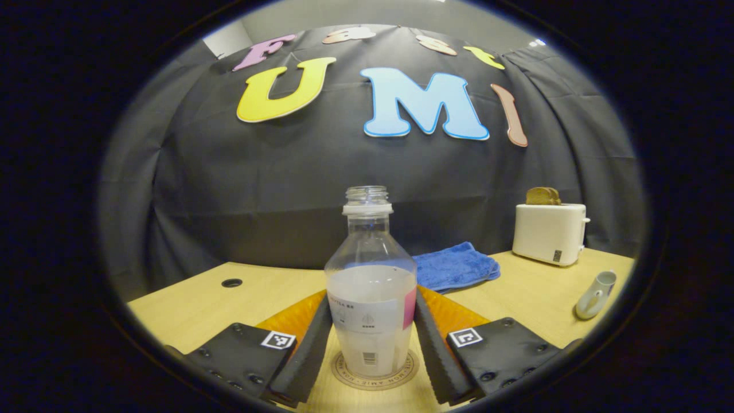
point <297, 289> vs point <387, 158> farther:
point <387, 158>
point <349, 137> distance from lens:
435 mm
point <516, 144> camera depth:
456 mm
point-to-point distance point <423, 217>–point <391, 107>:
349 mm
